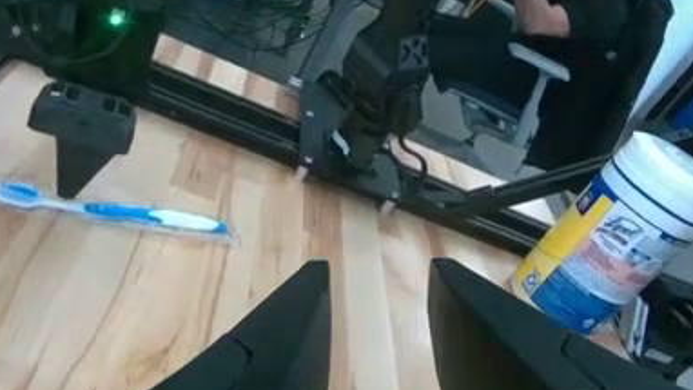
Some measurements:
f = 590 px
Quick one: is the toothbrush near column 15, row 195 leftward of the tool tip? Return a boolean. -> True
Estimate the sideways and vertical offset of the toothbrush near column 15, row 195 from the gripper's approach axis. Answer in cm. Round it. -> Left 25 centimeters, down 10 centimeters
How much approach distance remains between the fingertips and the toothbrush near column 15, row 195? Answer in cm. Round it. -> 31 centimeters
